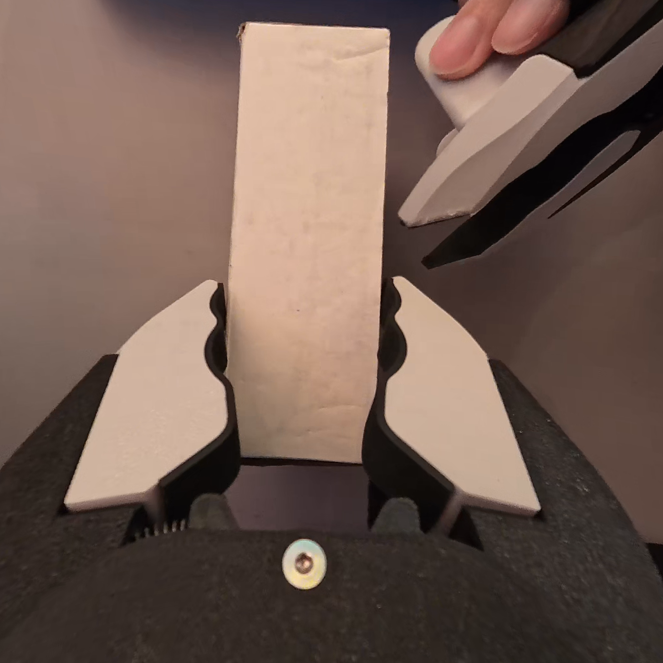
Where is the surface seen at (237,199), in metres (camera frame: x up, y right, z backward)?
(0.045, -0.033, -0.120)

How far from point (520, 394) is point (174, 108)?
9.84 inches

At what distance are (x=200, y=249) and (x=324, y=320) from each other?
13.4 cm

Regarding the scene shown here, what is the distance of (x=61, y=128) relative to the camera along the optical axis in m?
0.212

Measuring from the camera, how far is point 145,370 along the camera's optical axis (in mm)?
84

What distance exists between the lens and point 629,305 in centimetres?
24.9

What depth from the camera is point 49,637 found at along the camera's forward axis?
0.141 feet

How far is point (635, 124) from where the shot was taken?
13.5 cm

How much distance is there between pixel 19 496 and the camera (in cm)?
5.9

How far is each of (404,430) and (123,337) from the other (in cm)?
20.1

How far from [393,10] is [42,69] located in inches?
9.08

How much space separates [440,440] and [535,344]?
0.659ft

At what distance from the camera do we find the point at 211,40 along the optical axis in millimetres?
221

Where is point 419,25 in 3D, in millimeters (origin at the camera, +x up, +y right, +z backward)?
(204, 58, -235)

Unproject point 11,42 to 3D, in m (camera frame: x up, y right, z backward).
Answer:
(0.184, -0.204, -0.208)

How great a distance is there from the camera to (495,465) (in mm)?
71

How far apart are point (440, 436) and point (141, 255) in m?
0.211

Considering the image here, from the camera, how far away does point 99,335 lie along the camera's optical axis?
0.215m
